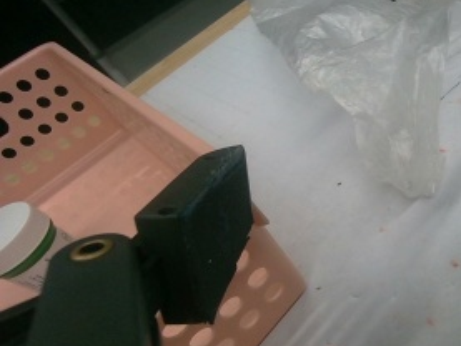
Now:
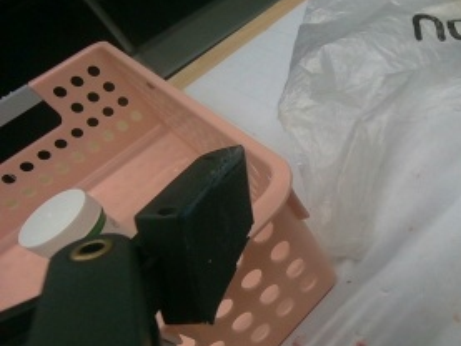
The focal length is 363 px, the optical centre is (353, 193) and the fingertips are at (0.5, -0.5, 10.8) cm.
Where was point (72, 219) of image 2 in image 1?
[15, 234]
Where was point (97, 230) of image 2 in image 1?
[46, 245]
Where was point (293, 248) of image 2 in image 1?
[254, 257]
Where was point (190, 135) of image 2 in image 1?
[153, 140]
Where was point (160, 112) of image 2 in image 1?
[119, 117]
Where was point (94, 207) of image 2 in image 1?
[41, 220]
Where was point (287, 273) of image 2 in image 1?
[248, 284]
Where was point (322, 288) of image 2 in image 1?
[289, 297]
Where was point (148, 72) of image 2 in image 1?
[101, 75]
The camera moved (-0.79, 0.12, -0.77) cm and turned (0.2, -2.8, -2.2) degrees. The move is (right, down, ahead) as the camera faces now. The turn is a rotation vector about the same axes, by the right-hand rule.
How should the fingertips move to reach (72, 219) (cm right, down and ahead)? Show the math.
In image 1: (15, 234)
Lens distortion: small
With the camera's turn undone = (15, 234) rotated by (-0.2, 2.8, 2.2) degrees = (45, 221)
Shift in x = 45 - 72 = -27 px
Pixels from centre = 45 - 353 = -308 px
Depth = (focal length × move right - pixels from centre × move ahead) / shift = (363 × (-0.79) - (-308) × (-0.77)) / (-27) = (-286.77 - 237.16) / (-27) = -523.93 / (-27) = 19.4 cm
Right of the camera ≈ -15.2 cm
Down from the camera ≈ 1.4 cm
Offset = (right, down, depth) - fingertips = (-15.2, 1.4, 19.4) - (0.5, -0.5, 10.8) = (-15.7, 1.9, 8.6) cm
Between the fingers? no
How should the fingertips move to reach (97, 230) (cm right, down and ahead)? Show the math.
In image 1: (46, 245)
Lens distortion: small
With the camera's turn undone = (46, 245) rotated by (-0.2, 2.8, 2.2) degrees = (73, 233)
Shift in x = 73 - 97 = -24 px
Pixels from centre = 73 - 353 = -280 px
Depth = (focal length × move right - pixels from centre × move ahead) / shift = (363 × (-0.79) - (-280) × (-0.77)) / (-24) = (-286.77 - 215.6) / (-24) = -502.37 / (-24) = 20.9 cm
Right of the camera ≈ -14.9 cm
Down from the camera ≈ 2.2 cm
Offset = (right, down, depth) - fingertips = (-14.9, 2.2, 20.9) - (0.5, -0.5, 10.8) = (-15.4, 2.7, 10.1) cm
Between the fingers? no
